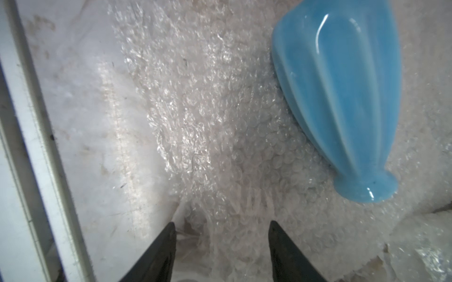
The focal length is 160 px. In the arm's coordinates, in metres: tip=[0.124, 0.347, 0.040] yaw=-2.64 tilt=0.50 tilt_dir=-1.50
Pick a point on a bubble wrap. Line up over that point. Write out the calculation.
Bubble wrap: pixel (250, 174)
Where the gripper would land: (216, 211)
Gap right in the picture: about 0.027 m
Gap up in the picture: about 0.025 m
Picture right, in the arm's axes = (cos(yaw), sin(yaw)) = (cos(-2.64), sin(-2.64)) = (-0.877, -0.481)
Picture up, in the arm's axes = (-sin(yaw), cos(yaw)) = (0.481, -0.877)
Move = gap right * picture right + gap up * picture up = 0.027 * (-0.877, -0.481) + 0.025 * (0.481, -0.877) = (-0.012, -0.035) m
Target = tip + move = (0.124, 0.347) + (-0.012, -0.035) = (0.112, 0.312) m
Distance to move = sqrt((-0.012)^2 + (-0.035)^2) = 0.037 m
Lined up before moving (within 0.02 m)? 0.037 >= 0.02, so no
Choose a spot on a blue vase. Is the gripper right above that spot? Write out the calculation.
Blue vase: pixel (336, 53)
Where the gripper would land: (216, 211)
Gap right in the picture: about 0.050 m
Gap up in the picture: about 0.091 m
Picture right, in the arm's axes = (cos(yaw), sin(yaw)) = (cos(-2.64), sin(-2.64)) = (-0.877, -0.481)
Picture up, in the arm's axes = (-sin(yaw), cos(yaw)) = (0.481, -0.877)
Move = gap right * picture right + gap up * picture up = 0.050 * (-0.877, -0.481) + 0.091 * (0.481, -0.877) = (0.000, -0.104) m
Target = tip + move = (0.124, 0.347) + (0.000, -0.104) = (0.124, 0.243) m
Distance to move = sqrt(0.000^2 + (-0.104)^2) = 0.104 m
Lined up (within 0.02 m)? 0.104 >= 0.02, so no
